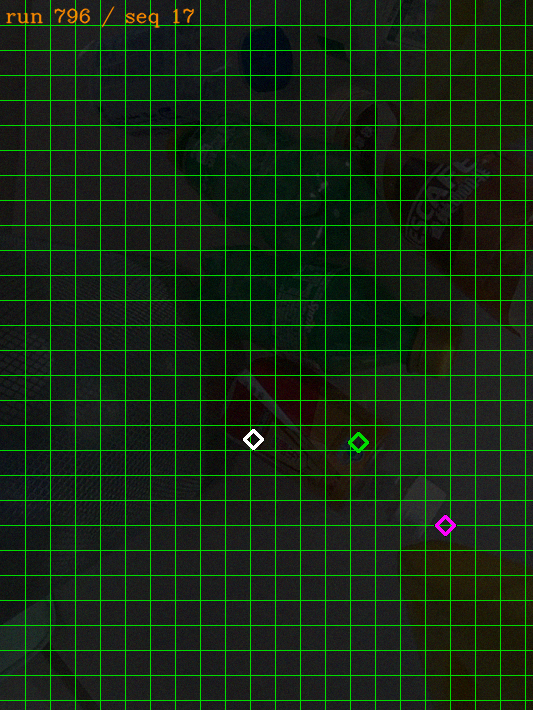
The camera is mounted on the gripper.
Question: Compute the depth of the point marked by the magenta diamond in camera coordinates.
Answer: ~0.257 m

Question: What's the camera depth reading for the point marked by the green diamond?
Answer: ~0.232 m

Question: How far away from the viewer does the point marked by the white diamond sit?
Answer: ~0.258 m

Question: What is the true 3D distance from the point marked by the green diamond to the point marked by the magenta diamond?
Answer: ~0.083 m

